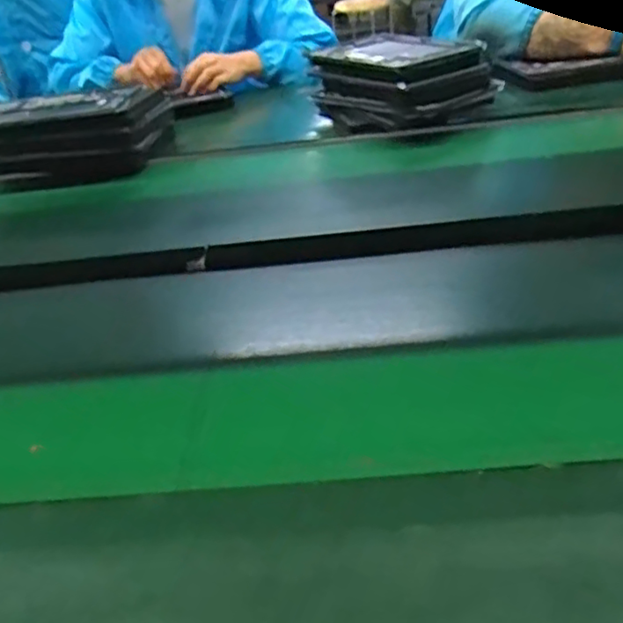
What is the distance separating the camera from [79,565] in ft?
1.275

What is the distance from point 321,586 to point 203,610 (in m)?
0.067

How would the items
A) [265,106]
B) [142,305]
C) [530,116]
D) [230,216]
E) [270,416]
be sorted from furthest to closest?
[265,106] > [530,116] > [230,216] > [142,305] > [270,416]

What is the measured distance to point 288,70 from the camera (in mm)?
1273

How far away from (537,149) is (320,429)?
68.4cm

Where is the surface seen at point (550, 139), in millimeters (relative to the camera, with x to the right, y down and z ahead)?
(367, -265, 978)

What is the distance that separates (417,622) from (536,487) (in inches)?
4.26

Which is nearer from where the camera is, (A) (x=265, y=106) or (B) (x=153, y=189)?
(B) (x=153, y=189)

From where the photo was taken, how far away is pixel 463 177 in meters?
0.980

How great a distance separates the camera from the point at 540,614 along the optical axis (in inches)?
13.04

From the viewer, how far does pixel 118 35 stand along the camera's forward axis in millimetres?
1321

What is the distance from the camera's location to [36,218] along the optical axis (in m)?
0.935

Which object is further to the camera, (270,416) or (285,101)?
(285,101)

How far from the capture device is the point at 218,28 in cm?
133.0

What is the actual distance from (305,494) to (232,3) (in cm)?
116.9

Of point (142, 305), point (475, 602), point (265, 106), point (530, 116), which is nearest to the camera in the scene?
point (475, 602)

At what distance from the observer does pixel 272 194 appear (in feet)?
2.889

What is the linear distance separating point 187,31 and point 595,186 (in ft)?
2.847

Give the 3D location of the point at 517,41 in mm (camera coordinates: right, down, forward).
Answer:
(355, -465, 1095)

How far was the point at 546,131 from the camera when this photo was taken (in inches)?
38.77

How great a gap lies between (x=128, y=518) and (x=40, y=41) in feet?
4.601

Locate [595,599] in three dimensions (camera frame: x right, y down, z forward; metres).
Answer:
(0.148, 0.150, 0.332)

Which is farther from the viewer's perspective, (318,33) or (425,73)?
(318,33)
